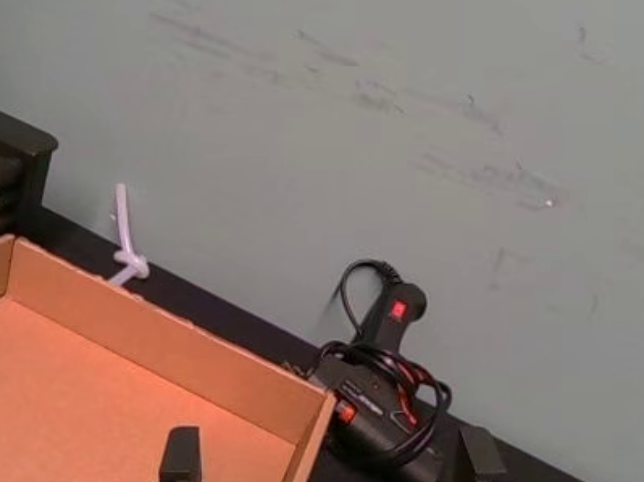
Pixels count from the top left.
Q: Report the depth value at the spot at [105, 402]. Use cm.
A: 31.7 cm
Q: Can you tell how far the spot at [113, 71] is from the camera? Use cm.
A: 41.6 cm
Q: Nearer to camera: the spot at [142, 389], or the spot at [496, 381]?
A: The spot at [142, 389]
